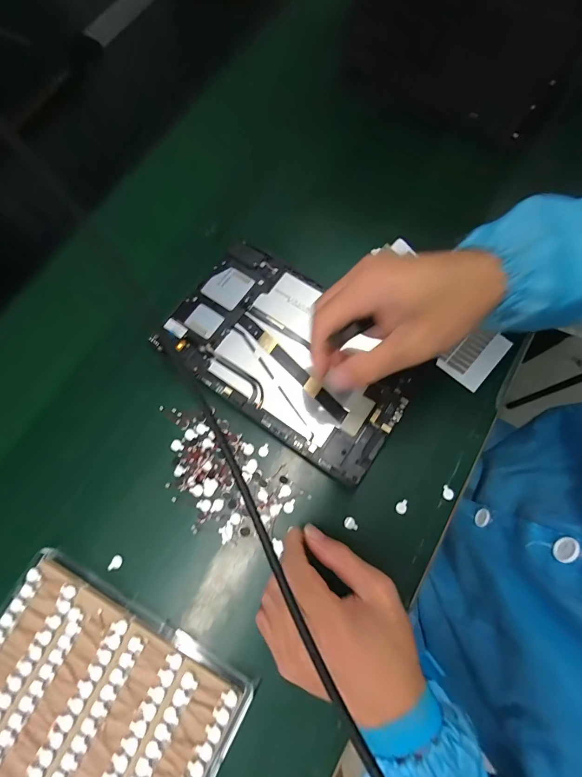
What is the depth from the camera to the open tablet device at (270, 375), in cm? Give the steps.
Edge pixels: (195, 289), (391, 433)
Physical span across the line of sight ≈ 23.4 cm
Apparent span = √((391 - 195)² + (433 - 289)²) = 243 px
Focal length ≈ 370 px
Depth = focal length · physical span / apparent span = 370 · 23.4 / 243 = 35.6 cm
